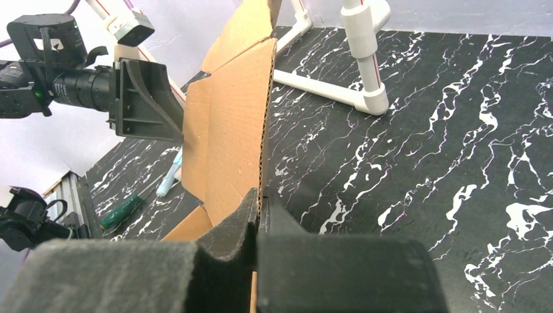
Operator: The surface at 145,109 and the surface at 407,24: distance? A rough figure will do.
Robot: 51 cm.
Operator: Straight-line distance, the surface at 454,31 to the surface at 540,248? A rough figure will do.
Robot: 40 cm.
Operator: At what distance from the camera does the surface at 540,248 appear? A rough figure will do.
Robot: 26 cm.
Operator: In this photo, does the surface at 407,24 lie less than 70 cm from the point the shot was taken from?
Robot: Yes.
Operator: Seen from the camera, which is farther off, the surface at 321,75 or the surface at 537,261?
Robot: The surface at 321,75.
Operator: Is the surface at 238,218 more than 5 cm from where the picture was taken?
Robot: Yes.
